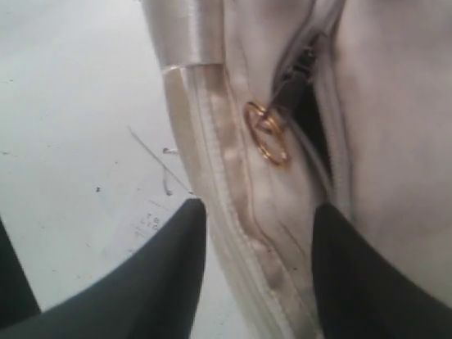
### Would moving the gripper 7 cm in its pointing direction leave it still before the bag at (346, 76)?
No.

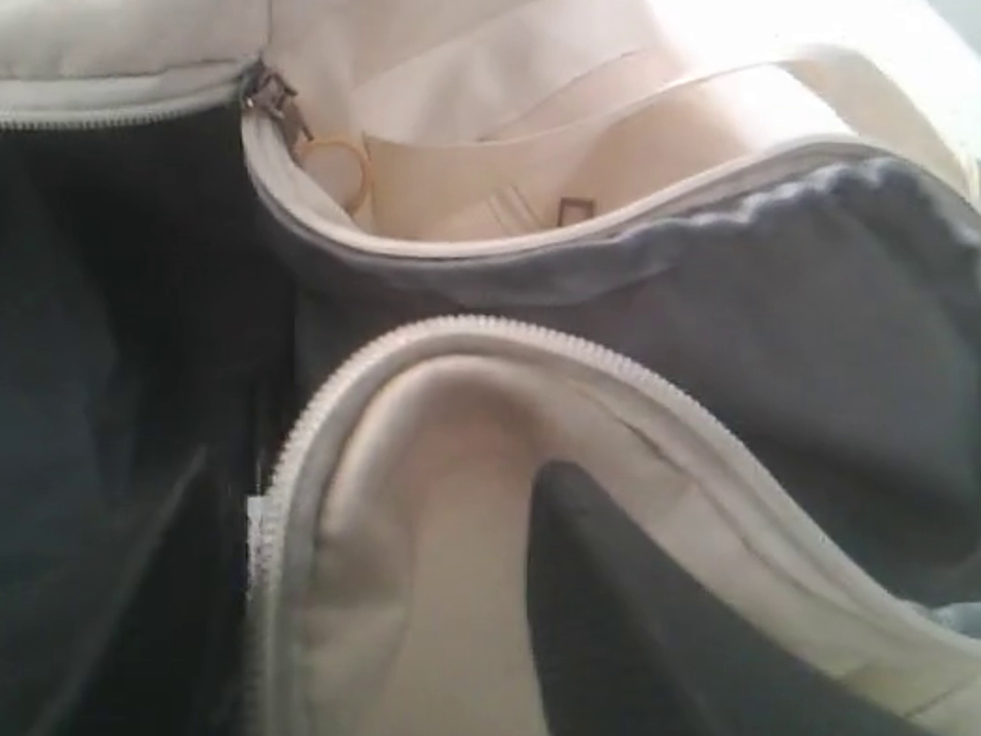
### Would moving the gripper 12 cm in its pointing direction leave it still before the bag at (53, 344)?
Yes.

